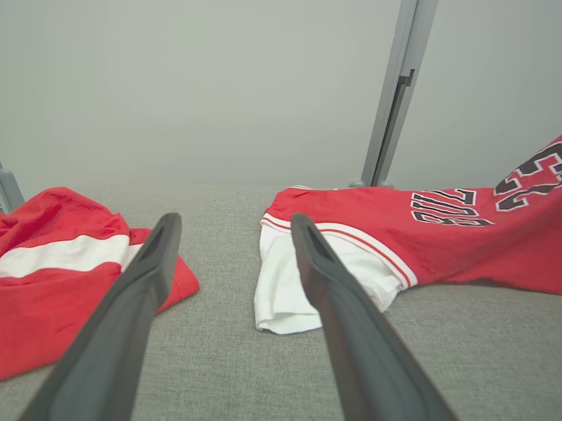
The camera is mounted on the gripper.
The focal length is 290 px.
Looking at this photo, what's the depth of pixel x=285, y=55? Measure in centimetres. Looks like 59.2 cm.
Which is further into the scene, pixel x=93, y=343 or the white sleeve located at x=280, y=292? That would be the white sleeve located at x=280, y=292.
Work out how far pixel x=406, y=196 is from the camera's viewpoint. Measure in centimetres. 34.6 cm or so.
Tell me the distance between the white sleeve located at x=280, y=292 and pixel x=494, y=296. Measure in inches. My estimate is 7.2 in.
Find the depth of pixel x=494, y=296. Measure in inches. That's 10.3 in.
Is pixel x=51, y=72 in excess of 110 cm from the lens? No.
